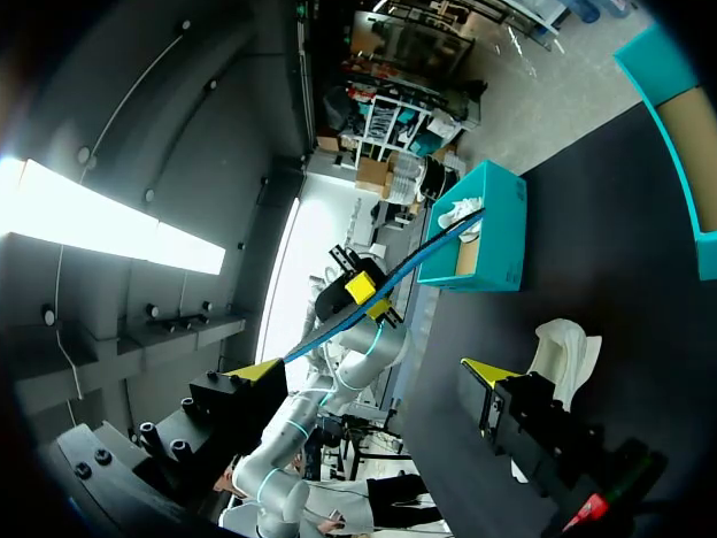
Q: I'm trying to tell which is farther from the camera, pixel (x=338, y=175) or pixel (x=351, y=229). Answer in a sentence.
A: It would be pixel (x=338, y=175).
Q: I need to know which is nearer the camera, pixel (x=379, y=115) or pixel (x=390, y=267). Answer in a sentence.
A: Pixel (x=390, y=267) is closest.
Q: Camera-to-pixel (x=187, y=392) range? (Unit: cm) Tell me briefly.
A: Roughly 309 cm from the viewpoint.
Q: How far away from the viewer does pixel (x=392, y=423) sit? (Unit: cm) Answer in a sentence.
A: Its depth is about 181 cm.
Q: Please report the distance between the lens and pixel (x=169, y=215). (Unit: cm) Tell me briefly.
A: Estimated at 222 cm.
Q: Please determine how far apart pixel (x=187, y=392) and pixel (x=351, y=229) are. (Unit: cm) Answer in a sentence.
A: It comes to 427 cm.
